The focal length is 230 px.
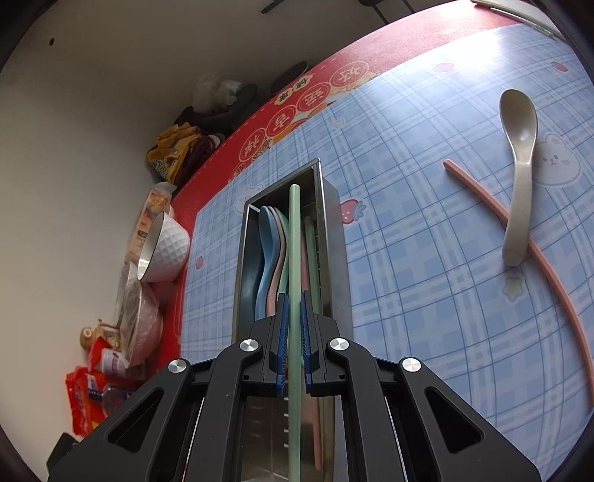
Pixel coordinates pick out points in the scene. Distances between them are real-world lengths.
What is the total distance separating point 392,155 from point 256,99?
108.5 centimetres

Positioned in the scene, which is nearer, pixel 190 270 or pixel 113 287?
pixel 190 270

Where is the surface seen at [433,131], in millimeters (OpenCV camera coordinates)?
(124, -102, 156)

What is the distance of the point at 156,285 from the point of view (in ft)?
1.514

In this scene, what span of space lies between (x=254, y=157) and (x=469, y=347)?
380mm

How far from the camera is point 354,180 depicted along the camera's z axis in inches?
7.88

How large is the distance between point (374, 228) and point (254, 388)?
0.471ft

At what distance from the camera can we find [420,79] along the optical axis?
0.180 metres

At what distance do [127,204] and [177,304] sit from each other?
1.968 ft

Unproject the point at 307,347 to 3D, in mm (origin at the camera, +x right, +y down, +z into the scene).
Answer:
(6, 38, 80)

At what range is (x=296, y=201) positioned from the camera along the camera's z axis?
15.5cm

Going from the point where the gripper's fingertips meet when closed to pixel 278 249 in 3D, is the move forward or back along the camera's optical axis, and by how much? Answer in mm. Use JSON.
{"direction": "forward", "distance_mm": 66}

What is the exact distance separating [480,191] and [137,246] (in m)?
0.761

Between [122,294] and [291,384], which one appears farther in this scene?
[122,294]

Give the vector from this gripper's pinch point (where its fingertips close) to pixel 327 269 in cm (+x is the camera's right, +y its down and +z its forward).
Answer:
(2.0, -2.3, 0.8)

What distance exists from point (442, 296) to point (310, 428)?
0.442ft

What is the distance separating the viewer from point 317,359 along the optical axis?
0.074 metres

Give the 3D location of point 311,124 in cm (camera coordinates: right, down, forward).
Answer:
(2.6, -17.1, 28.6)

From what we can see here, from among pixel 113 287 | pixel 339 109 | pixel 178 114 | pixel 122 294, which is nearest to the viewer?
pixel 339 109

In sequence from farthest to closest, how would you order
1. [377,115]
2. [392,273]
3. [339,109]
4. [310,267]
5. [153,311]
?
1. [153,311]
2. [339,109]
3. [377,115]
4. [310,267]
5. [392,273]

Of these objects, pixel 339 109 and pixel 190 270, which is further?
pixel 190 270

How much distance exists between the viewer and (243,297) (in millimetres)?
189

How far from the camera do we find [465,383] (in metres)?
0.086

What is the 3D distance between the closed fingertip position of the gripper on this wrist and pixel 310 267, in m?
0.057

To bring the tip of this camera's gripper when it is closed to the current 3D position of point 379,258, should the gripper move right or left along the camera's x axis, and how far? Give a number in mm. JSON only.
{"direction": "right", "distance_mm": 62}

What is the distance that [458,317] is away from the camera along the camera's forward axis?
0.348ft

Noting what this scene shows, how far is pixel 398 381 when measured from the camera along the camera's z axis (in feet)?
0.195
